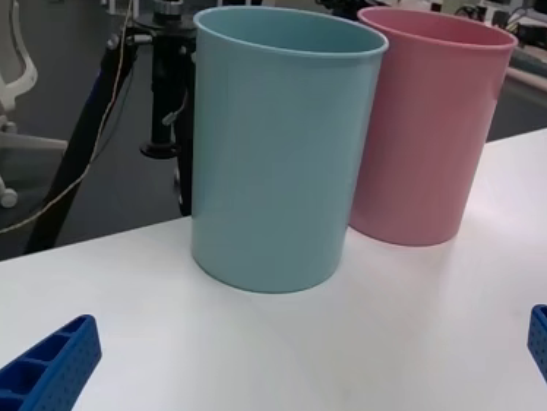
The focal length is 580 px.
The blue bin seen at [281, 125] measures 143 mm across.
The longest measurement of the blue bin seen at [281, 125] is around 269 mm.
For the pink bin seen at [438, 95] versus the blue bin seen at [281, 125], closer to the camera is the blue bin.
